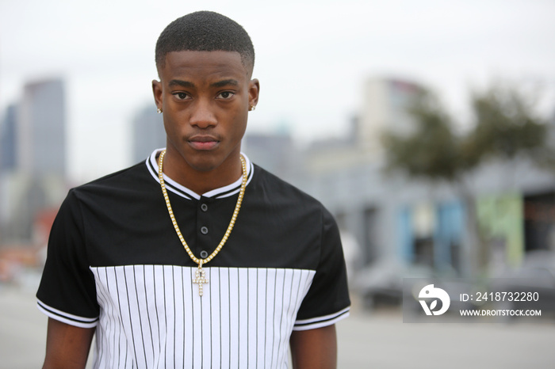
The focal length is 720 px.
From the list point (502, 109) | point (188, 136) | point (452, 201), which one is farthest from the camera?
point (452, 201)

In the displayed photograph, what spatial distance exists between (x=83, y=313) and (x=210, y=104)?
0.70m

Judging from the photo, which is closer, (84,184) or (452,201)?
(84,184)

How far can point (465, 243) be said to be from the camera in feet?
94.5

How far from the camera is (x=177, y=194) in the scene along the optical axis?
2.18 meters

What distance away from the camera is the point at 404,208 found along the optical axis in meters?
32.7

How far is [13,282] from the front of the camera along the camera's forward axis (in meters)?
53.8

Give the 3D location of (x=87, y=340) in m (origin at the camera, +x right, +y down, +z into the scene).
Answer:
(-0.56, 0.46, 2.14)

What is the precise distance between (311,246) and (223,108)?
0.52m

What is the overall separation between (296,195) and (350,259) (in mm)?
24224

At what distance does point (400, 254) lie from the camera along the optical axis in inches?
1313

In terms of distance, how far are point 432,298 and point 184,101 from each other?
1181 cm

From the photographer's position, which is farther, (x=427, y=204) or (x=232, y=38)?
(x=427, y=204)

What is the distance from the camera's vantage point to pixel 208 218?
7.14ft

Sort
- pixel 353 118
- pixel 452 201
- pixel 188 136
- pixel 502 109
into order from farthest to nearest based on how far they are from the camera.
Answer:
pixel 353 118 → pixel 452 201 → pixel 502 109 → pixel 188 136

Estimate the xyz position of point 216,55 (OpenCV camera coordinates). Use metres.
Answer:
(-0.17, -0.36, 2.02)

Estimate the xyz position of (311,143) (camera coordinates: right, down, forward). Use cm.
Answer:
(274, -324, 5738)

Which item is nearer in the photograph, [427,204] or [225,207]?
[225,207]

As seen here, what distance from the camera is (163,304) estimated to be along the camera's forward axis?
6.73 feet

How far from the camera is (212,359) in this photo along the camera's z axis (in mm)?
2066

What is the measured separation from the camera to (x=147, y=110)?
190 feet

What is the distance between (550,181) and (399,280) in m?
7.05

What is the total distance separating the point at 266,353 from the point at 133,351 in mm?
385
